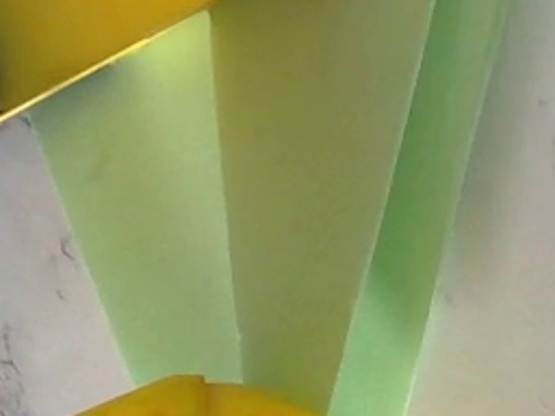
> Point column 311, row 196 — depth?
about 9.1 cm
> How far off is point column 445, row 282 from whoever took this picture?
about 8.9 cm
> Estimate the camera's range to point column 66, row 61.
about 5.9 cm
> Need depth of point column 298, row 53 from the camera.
about 8.7 cm
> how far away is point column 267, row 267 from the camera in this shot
about 9.6 cm
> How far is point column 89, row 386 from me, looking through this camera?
about 12.6 cm
